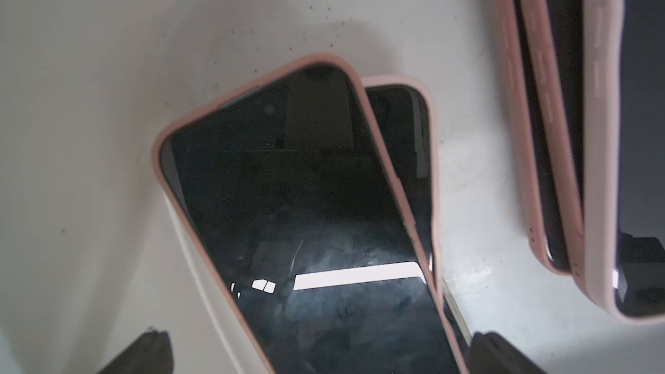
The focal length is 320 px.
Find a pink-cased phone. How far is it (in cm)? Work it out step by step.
Pixel: (302, 231)
Endpoints: (230, 303), (408, 221)
Size in pixels = √((408 - 230)² + (303 - 221)²) = 196 px
True size ≈ 7.1 cm
Depth = focal length · true size / size in pixels = 320 · 7.1 / 196 = 11.6 cm
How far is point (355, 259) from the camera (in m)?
0.117
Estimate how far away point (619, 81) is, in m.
0.093
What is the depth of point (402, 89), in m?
0.110
